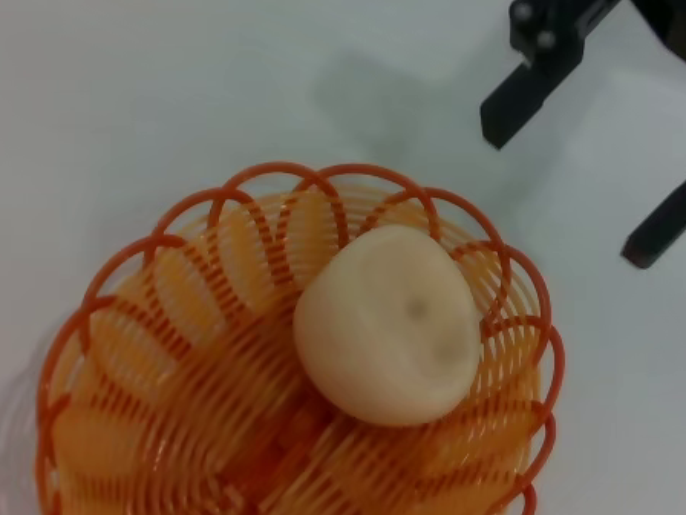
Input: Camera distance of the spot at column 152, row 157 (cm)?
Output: 36.0 cm.
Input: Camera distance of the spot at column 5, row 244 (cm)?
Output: 31.8 cm.
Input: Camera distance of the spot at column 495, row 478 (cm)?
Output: 27.7 cm.
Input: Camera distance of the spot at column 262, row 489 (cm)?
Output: 27.6 cm.
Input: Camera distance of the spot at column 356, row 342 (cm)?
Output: 27.7 cm.
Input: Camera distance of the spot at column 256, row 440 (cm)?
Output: 28.5 cm.
